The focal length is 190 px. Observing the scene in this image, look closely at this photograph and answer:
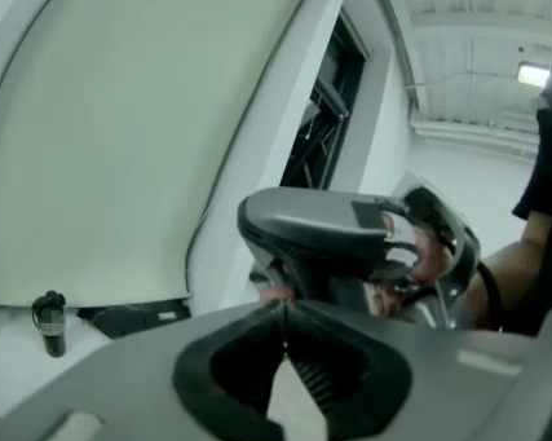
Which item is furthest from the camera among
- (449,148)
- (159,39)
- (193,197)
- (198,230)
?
(449,148)

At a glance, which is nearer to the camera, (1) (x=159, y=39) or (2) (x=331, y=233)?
(2) (x=331, y=233)

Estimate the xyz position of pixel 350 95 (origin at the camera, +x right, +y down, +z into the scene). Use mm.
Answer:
(579, -954, 1258)

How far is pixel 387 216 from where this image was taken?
4.32 inches

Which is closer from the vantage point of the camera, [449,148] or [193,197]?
[193,197]

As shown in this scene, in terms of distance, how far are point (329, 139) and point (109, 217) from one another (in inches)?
52.93

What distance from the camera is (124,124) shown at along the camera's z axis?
15.85 inches

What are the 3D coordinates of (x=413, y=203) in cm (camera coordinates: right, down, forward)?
(10.0, -1.1, 12.4)

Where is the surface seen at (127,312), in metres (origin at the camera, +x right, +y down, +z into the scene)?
(-0.483, 0.310, 0.522)

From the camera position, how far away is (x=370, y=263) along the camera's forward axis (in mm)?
114

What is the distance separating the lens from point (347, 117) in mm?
1250

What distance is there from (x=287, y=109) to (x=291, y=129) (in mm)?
71

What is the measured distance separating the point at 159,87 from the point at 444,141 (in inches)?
115.53

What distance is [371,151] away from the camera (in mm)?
1150

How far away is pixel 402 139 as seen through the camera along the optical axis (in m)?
1.754

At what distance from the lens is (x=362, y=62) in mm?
1211

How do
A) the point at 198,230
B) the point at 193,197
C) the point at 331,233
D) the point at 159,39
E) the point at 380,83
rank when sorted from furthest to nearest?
1. the point at 380,83
2. the point at 198,230
3. the point at 193,197
4. the point at 159,39
5. the point at 331,233

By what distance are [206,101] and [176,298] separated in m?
0.728

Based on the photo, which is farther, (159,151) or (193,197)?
(193,197)

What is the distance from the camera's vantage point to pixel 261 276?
131.9 centimetres

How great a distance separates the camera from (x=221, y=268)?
650 mm

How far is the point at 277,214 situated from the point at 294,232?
13mm

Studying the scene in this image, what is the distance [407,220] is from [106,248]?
2.251 feet
